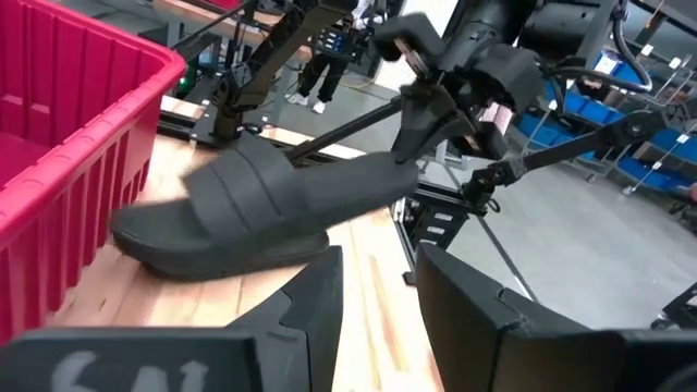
Operator: lateral offset of the held slide located at 239,201 from the gripper fingers? A rough figure will do.
Robot: left: 0.11 metres
Operator: How far does the arm still need to advance before the fingertips are even with the held slide located at 239,201? A rough figure will do.
Robot: 0.21 metres
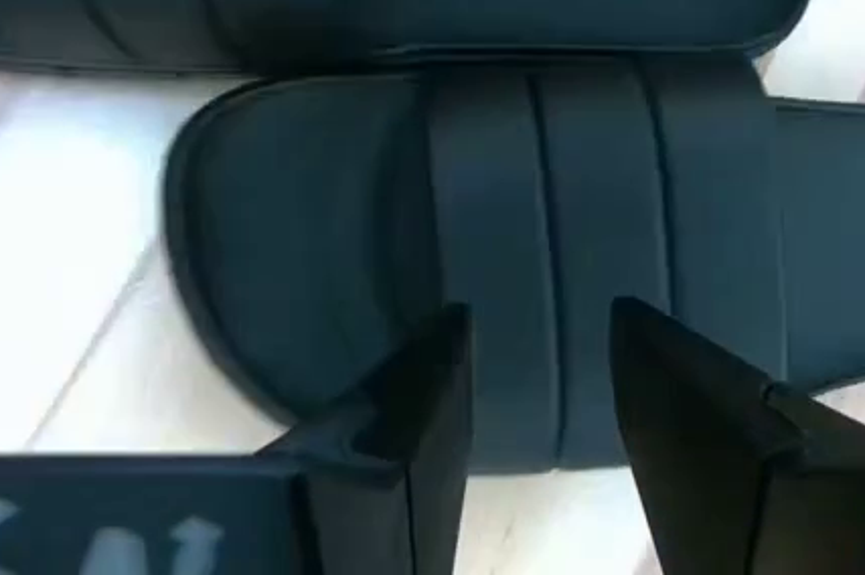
Operator: How far does the arm still need to advance before the fingertips are even with the ribbed strap located at 545,252? A rough figure will do.
Robot: 0.03 metres
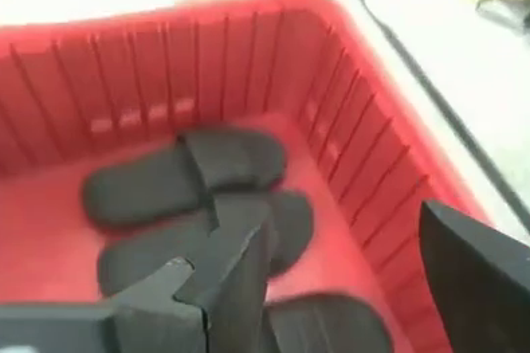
Operator: How far does the arm still need to advance before the fingertips are even with the slides located at 189,171? A rough figure will do.
Robot: 0.37 metres
